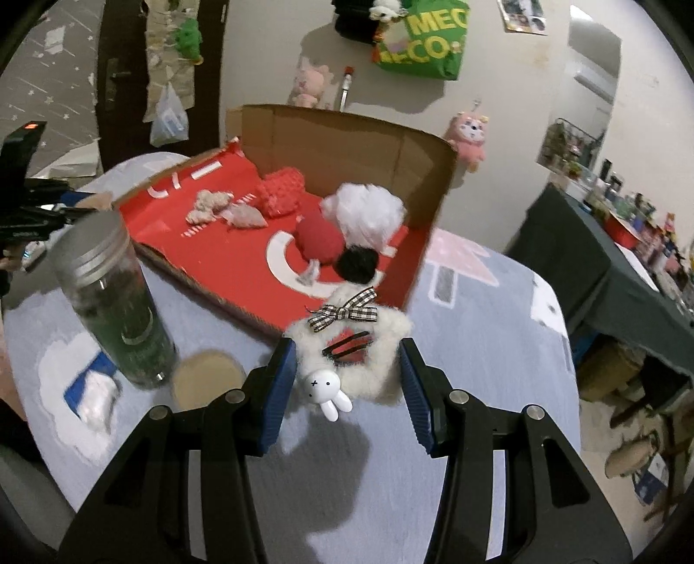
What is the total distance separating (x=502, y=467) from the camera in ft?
0.467

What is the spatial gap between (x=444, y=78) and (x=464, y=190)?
52.6 centimetres

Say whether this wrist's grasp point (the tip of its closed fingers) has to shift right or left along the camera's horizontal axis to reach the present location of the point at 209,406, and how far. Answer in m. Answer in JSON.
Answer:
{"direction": "left", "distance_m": 0.042}

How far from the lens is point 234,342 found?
8.01 inches

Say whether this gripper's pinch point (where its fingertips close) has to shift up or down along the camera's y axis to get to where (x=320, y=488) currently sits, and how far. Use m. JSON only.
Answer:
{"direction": "down", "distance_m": 0.099}

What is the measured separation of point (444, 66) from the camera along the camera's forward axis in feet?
2.266

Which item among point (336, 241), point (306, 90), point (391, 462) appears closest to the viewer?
point (391, 462)

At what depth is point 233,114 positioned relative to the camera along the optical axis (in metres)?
0.359

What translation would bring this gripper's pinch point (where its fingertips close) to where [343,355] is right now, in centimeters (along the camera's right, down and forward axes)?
(-0.2, -0.2, -1.5)

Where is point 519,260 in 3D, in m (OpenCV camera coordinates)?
(0.793, -0.071, 1.030)

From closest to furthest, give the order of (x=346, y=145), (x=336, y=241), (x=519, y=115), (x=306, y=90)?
(x=336, y=241) < (x=346, y=145) < (x=519, y=115) < (x=306, y=90)

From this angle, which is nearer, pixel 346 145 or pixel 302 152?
pixel 346 145

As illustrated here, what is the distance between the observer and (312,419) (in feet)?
0.551

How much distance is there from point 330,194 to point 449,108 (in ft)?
2.966

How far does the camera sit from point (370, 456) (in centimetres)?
15.2

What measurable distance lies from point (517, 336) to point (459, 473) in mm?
262

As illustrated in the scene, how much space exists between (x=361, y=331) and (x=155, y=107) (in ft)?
4.734

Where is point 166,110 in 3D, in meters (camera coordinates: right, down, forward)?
(-0.833, -0.776, 0.865)

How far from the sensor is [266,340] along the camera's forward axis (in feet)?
0.689

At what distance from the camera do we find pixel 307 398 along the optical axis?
4.01 inches

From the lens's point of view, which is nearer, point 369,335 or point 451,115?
point 369,335

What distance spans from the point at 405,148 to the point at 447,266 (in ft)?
0.530

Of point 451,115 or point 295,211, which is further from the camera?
point 451,115

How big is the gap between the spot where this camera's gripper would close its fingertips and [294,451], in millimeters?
89

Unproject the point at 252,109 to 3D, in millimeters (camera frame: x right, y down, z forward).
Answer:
(-153, -277, 362)

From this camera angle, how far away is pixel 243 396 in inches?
2.91

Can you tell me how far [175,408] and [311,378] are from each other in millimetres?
134
